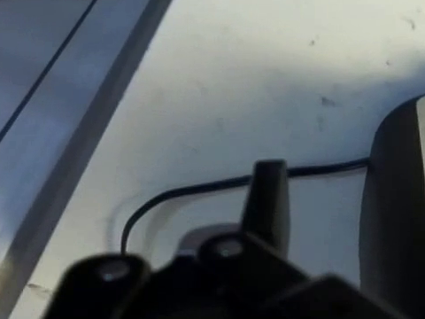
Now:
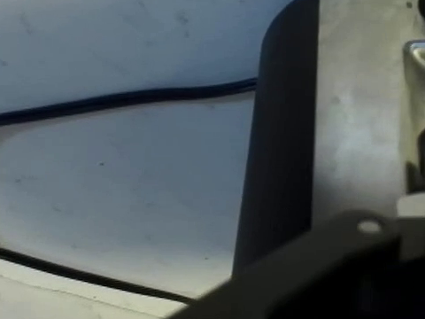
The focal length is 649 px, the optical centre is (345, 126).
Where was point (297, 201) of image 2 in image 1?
[419, 214]
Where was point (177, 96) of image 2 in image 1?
[309, 172]
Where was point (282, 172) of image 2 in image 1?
[406, 201]
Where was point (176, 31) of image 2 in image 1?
[315, 128]
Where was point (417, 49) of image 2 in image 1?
out of view
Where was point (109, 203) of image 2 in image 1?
hidden
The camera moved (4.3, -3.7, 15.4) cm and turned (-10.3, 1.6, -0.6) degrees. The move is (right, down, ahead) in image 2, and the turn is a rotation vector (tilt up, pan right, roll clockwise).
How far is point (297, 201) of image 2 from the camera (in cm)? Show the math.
Same point in image 1: (419, 214)
Lens distortion: small
With the camera's turn undone = (419, 214) rotated by (10.3, -1.6, 0.6) degrees = (400, 97)
Parallax in y = 97 - 201 = -104 px
Pixels from centre = 97 - 126 = -29 px
Depth = (focal length * move down - pixels from centre * move ahead) / parallax = (649 * (-3.7) - (-29) * 15.4) / (-104) = (-2401.3 - (-446.6)) / (-104) = -1954.7 / (-104) = 18.8 cm
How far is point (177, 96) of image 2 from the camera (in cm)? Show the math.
Same point in image 1: (309, 172)
Lens distortion: small
With the camera's turn undone = (309, 172) rotated by (10.3, -1.6, 0.6) degrees = (291, 54)
Parallax in x = 291 - 177 = 114 px
Pixels from centre = 291 - 345 = -54 px
Depth = (focal length * move right - pixels from centre * move ahead) / parallax = (649 * 4.3 - (-54) * 15.4) / 114 = (2790.7 - (-831.6)) / 114 = 3622.3 / 114 = 31.8 cm
